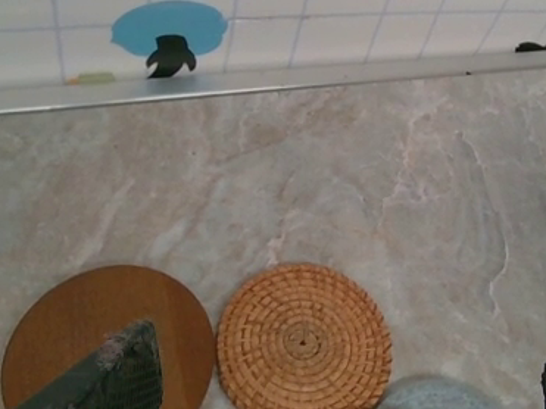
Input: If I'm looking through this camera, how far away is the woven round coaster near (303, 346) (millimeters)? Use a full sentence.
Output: From the lens, the woven round coaster near (303, 346) is about 358 mm away.
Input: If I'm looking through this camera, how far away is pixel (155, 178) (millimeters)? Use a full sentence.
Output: From the lens, pixel (155, 178) is about 420 mm away.
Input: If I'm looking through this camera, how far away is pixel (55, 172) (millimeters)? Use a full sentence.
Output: From the lens, pixel (55, 172) is about 412 mm away.
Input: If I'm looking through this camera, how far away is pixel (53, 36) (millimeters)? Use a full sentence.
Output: From the lens, pixel (53, 36) is about 446 mm away.
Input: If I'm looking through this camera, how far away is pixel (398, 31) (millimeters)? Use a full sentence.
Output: From the lens, pixel (398, 31) is about 531 mm away.
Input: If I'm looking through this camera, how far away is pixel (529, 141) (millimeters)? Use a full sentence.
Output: From the lens, pixel (529, 141) is about 491 mm away.
